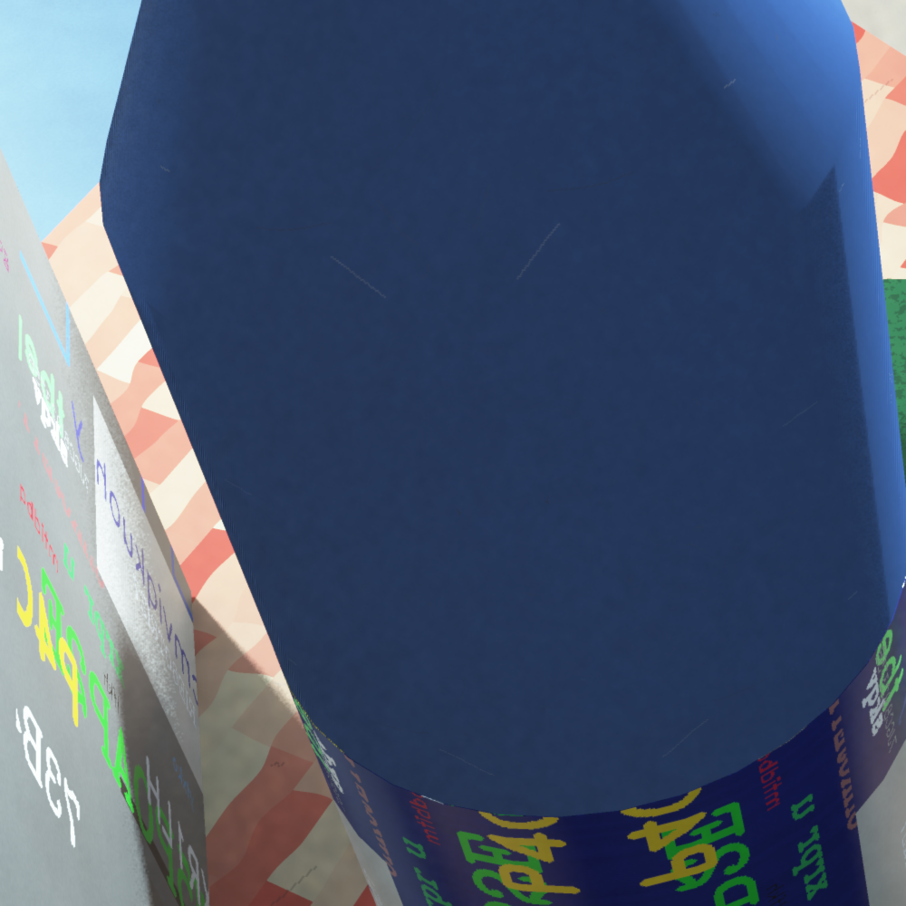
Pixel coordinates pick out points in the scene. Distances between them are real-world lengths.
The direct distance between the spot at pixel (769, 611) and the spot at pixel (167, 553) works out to 270 mm.
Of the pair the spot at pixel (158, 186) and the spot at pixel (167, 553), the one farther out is the spot at pixel (167, 553).
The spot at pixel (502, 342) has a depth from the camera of 254 mm.
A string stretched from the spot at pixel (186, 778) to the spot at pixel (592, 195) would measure 282 mm.
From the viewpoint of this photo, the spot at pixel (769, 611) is 294 mm away.
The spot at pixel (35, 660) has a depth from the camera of 408 mm.
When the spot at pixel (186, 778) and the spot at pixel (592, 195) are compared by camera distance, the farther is the spot at pixel (186, 778).
